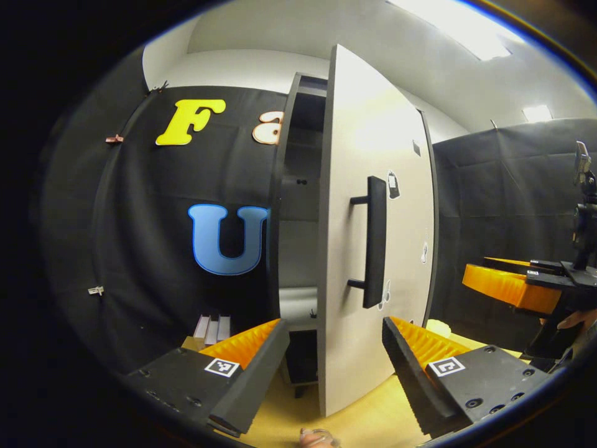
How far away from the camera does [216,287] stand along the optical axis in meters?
0.706

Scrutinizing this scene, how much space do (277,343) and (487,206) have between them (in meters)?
1.230

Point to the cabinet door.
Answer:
[373,249]

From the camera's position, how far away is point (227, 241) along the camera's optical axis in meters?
0.729

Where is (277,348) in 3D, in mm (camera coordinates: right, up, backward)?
(-19, -96, -113)

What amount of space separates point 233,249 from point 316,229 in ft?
1.108

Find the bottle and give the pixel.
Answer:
[318,437]

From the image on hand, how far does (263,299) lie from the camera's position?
29.38 inches

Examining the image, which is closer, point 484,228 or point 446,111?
point 484,228

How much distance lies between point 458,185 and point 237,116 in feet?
4.414

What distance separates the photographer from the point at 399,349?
8.3cm

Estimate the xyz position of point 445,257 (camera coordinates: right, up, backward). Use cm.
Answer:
(88.2, -23.2, -95.0)

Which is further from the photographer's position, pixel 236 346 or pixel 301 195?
pixel 301 195

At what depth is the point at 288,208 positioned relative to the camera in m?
0.623

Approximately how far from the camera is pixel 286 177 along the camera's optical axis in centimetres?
62.7

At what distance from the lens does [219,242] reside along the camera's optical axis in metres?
0.721

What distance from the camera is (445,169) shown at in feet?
3.356

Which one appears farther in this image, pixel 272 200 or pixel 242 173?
pixel 242 173

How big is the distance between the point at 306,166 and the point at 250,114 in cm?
47.0
